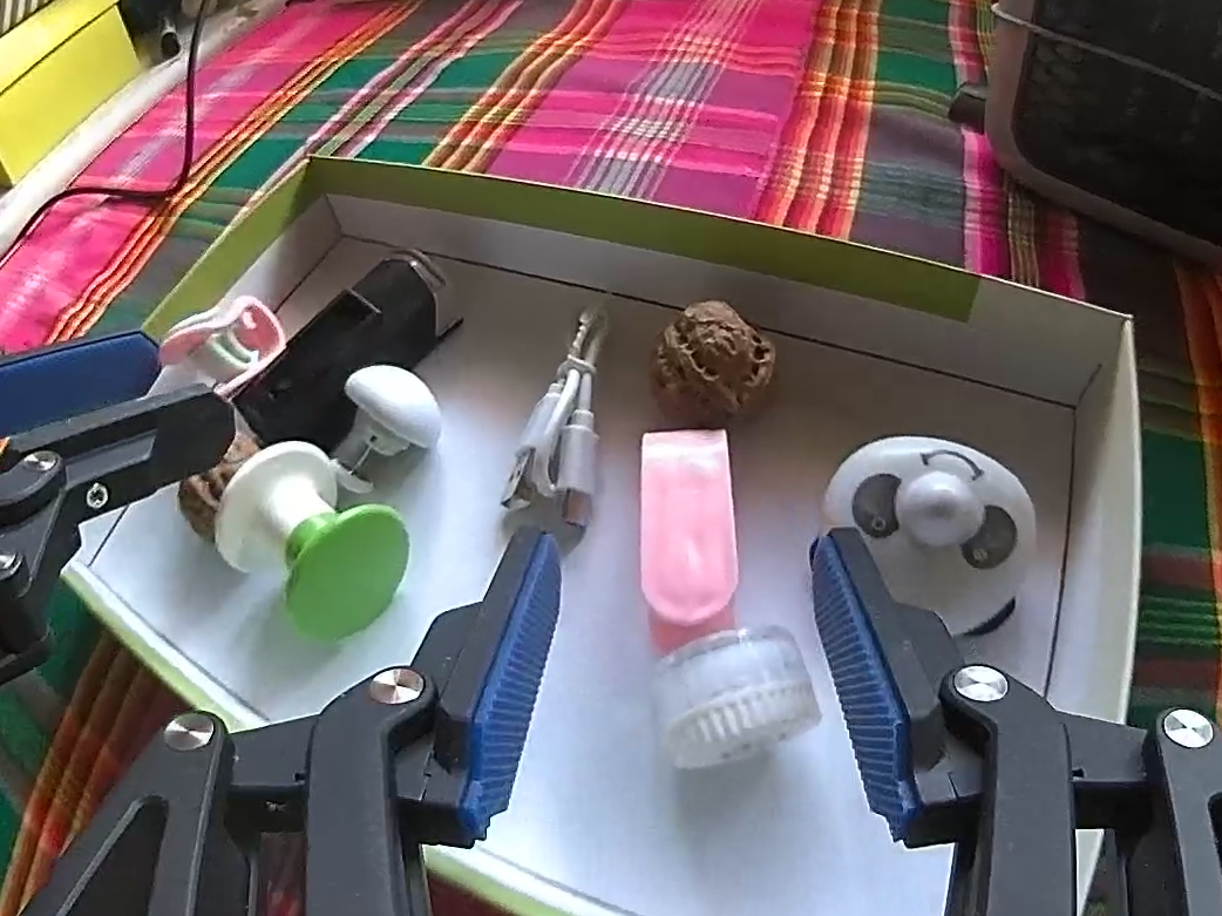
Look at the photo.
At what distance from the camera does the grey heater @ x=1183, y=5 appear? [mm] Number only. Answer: 145
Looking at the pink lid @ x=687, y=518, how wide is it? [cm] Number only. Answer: 1.7
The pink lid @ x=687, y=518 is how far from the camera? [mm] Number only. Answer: 132
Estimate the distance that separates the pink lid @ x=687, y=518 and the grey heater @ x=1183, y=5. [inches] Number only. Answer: 7.4
